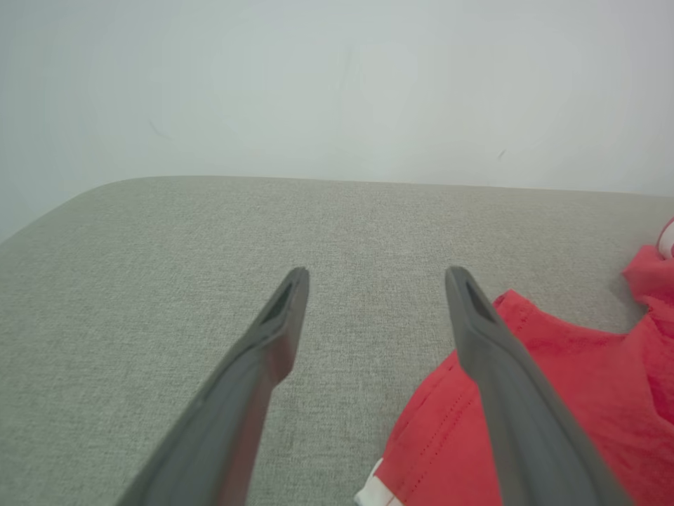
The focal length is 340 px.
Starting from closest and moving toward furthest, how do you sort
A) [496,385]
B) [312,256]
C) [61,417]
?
[496,385] → [61,417] → [312,256]

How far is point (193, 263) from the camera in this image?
0.280 metres

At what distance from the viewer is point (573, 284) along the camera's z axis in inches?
9.67

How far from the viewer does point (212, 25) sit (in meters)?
0.513

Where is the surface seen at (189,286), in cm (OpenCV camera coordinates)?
(-10.7, 2.5, 25.7)

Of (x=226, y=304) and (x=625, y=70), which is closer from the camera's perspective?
(x=226, y=304)

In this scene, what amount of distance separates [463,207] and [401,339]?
205 mm

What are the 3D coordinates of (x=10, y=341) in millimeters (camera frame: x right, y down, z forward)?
(-206, 56, 224)

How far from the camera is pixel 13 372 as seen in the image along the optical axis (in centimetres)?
20.3

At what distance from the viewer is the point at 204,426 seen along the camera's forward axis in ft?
0.201

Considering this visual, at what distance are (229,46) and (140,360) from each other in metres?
0.486

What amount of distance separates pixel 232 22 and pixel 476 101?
0.379 metres

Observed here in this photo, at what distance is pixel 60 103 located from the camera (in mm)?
583

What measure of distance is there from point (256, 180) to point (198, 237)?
0.143 meters

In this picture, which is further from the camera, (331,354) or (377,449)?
(331,354)

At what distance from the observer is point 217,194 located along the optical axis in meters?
0.398

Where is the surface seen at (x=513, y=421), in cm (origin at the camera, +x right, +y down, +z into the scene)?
(3.6, 3.4, 6.4)

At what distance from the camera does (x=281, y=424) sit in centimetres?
17.2

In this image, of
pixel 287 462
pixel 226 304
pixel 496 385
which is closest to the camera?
pixel 496 385

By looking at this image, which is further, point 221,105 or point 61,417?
point 221,105

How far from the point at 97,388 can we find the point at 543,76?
0.650m

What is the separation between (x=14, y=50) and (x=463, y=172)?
2.405 feet

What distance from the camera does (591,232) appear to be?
31.4 centimetres
